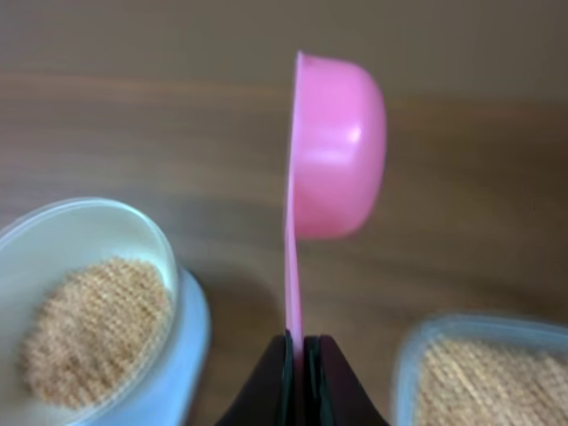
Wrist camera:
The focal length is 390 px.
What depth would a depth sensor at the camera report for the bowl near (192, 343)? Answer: About 32.3 centimeters.
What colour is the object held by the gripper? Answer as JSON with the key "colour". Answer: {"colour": "pink"}
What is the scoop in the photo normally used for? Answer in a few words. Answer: Scooping up loose material
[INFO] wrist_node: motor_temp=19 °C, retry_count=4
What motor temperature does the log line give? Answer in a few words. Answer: 19 °C
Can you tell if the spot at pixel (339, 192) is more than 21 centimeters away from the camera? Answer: Nope.
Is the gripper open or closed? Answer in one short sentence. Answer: The gripper is closed on a thin handle.
